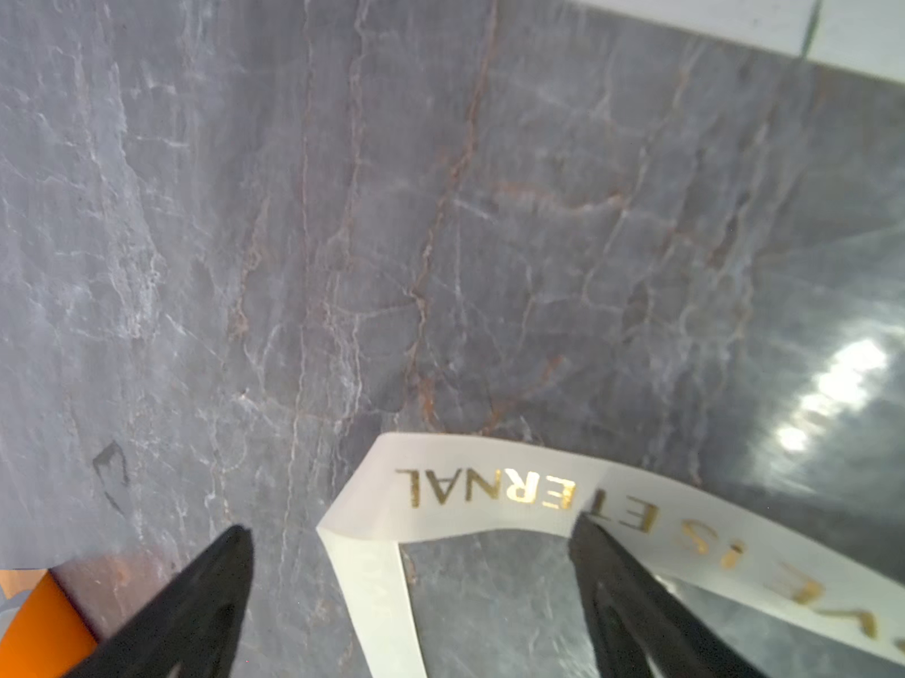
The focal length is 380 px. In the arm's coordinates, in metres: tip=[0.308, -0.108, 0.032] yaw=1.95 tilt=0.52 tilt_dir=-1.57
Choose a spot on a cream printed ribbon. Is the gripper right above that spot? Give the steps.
Cream printed ribbon: at (428, 486)
Spot straight below the gripper: (442, 493)
Gap right in the picture ~ -0.005 m
Gap up in the picture ~ 0.001 m
Picture right, in the arm's axes = (cos(yaw), sin(yaw)) = (cos(1.95), sin(1.95)) = (-0.370, 0.929)
Picture up, in the arm's axes = (-sin(yaw), cos(yaw)) = (-0.929, -0.370)
Move = gap right * picture right + gap up * picture up = -0.005 * (-0.370, 0.929) + 0.001 * (-0.929, -0.370) = (0.001, -0.005) m
New position = tip + move = (0.308, -0.108) + (0.001, -0.005) = (0.309, -0.113) m
Length of the move = sqrt(0.001**2 + (-0.005)**2) = 0.005 m
Lined up (within 0.02 m)? 0.005 < 0.02, so yes
